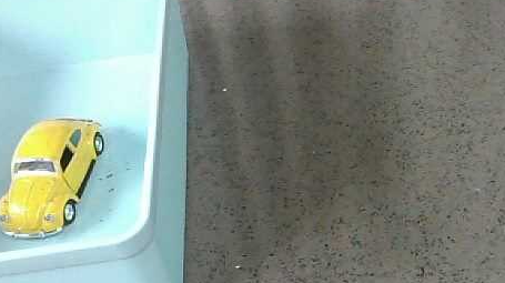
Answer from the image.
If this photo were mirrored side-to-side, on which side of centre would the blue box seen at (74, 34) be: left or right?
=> right
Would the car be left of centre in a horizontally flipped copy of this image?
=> no
